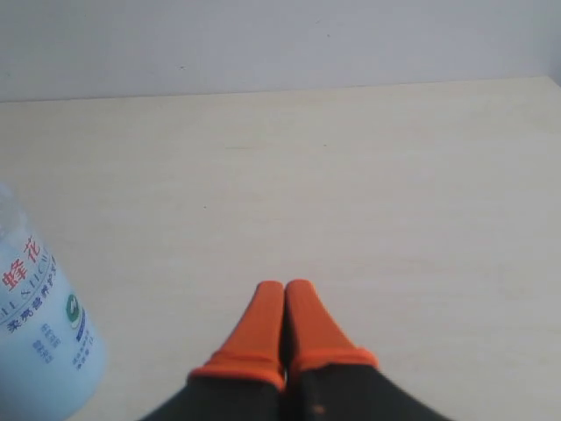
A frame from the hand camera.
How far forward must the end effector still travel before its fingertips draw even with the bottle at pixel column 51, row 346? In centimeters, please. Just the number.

12

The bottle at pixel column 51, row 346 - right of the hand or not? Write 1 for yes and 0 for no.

0

